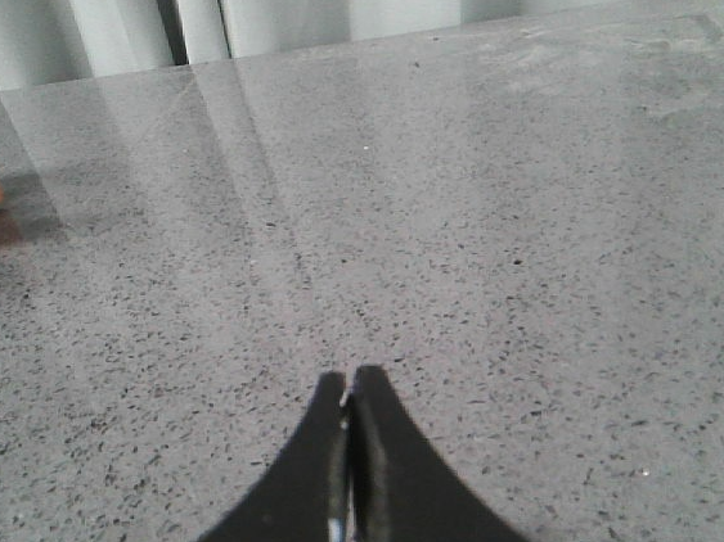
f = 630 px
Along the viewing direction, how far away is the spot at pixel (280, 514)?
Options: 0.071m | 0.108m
0.071m
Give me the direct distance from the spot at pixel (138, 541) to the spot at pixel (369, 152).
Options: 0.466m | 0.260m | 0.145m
0.260m
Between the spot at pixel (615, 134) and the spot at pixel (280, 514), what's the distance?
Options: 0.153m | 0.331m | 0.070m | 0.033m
0.331m
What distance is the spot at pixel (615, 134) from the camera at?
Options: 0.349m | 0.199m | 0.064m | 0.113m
0.349m
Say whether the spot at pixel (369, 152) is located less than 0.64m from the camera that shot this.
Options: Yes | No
Yes
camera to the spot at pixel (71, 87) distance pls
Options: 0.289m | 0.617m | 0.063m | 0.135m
0.617m
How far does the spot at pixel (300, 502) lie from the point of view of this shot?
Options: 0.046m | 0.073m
0.073m
